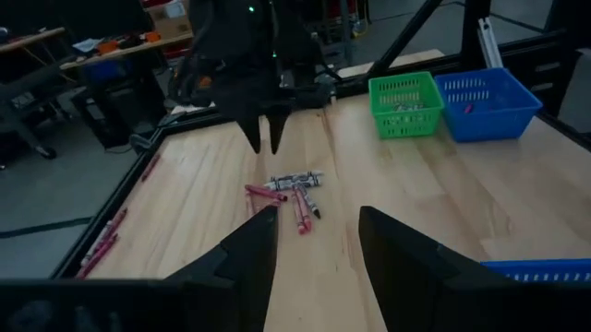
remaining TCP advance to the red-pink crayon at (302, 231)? 24 centimeters
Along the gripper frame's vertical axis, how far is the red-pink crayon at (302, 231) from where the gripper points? 15 centimeters down
